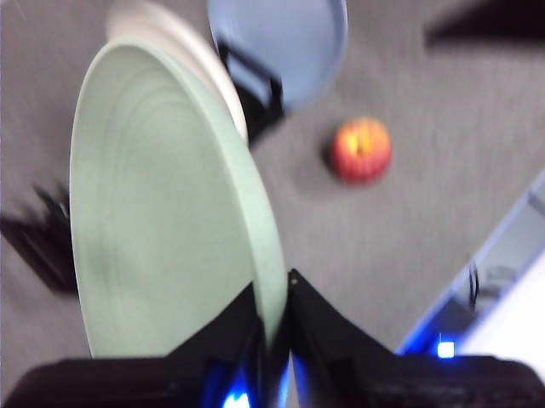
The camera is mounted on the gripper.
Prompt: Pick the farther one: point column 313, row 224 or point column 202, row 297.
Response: Point column 313, row 224

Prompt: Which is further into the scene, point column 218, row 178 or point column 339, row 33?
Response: Point column 339, row 33

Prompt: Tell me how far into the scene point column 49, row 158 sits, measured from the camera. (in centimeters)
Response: 51.7 centimetres

